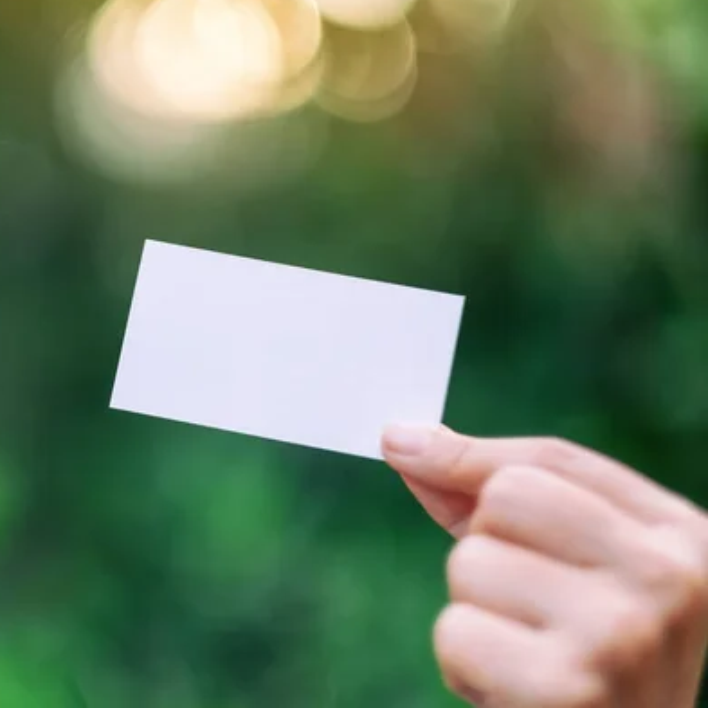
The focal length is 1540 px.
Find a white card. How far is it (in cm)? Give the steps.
Location: (281, 348)
Opposite edges: (127, 334), (451, 370)
Size in pixels = sqrt((451 - 127)^2 + (370 - 334)^2) = 326 px
Real size ≈ 9.0 cm
Distance = focal length * real size / size in pixels = 1540 * 9.0 / 326 = 42.5 cm
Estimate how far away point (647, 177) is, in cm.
51.3
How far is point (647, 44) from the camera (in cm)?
51.2
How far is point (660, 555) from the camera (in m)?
0.352
